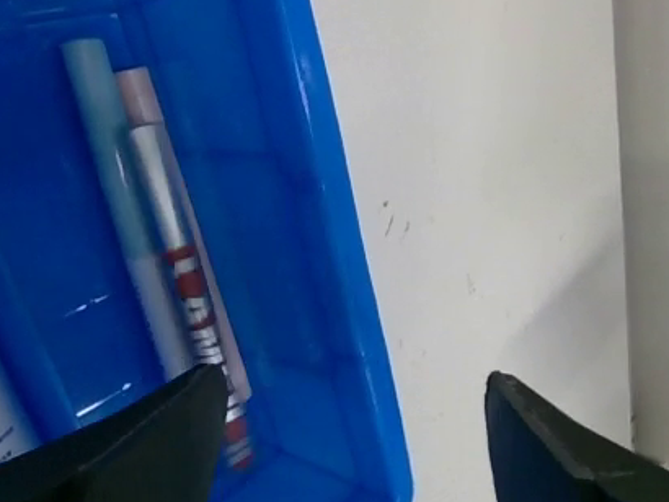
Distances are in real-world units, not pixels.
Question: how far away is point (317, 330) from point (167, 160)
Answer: Looks like 7.6 cm.

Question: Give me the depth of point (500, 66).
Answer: I'd estimate 39.0 cm.

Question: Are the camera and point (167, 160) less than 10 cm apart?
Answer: No.

